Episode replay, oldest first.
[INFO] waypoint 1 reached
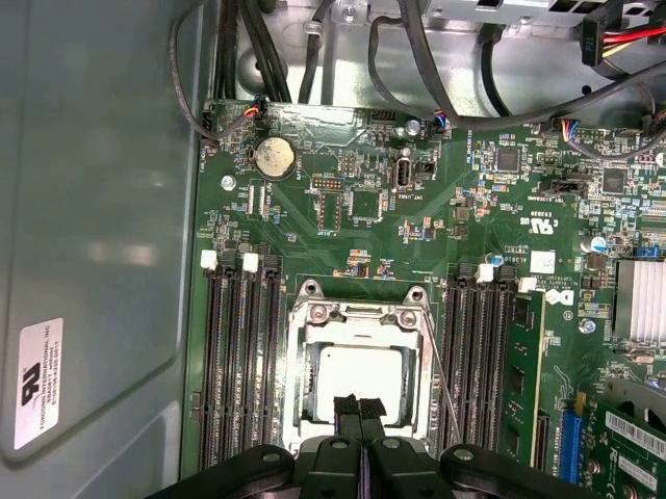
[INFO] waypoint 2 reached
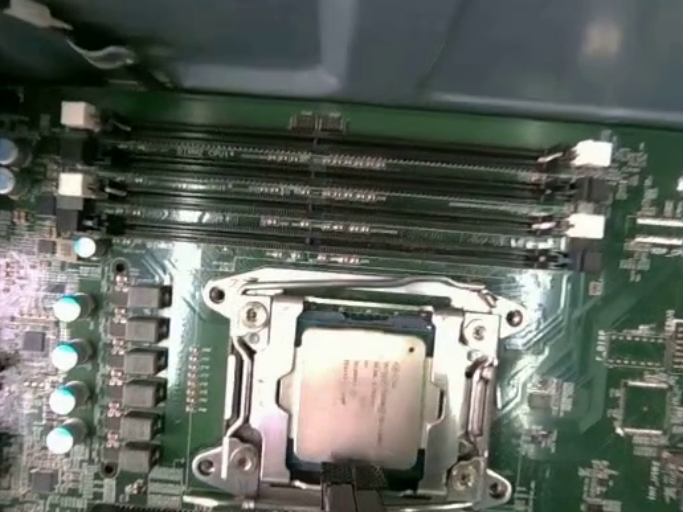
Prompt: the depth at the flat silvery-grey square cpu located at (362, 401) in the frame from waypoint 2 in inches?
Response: Close to 6.2in.

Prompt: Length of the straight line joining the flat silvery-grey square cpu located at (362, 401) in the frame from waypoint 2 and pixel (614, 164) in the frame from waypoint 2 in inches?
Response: Straight line: 4.3in.

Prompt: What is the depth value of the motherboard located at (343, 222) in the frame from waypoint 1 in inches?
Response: Around 8.5in.

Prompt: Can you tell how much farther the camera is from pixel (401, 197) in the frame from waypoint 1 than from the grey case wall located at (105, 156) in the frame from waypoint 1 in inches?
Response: 3.4in farther.

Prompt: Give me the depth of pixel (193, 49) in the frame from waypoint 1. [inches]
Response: I'd say 7.9in.

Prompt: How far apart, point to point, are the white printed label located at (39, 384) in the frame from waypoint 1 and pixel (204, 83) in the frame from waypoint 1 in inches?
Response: Best guess: 6.6in.

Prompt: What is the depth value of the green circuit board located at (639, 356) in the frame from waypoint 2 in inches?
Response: The camera is 6.7in from the green circuit board located at (639, 356) in the frame from waypoint 2.

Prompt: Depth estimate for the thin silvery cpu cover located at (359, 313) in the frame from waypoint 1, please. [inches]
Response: The camera is 8.3in from the thin silvery cpu cover located at (359, 313) in the frame from waypoint 1.

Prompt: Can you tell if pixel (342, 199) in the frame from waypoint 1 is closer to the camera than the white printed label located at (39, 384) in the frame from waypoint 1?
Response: No

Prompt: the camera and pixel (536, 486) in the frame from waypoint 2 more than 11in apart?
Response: No

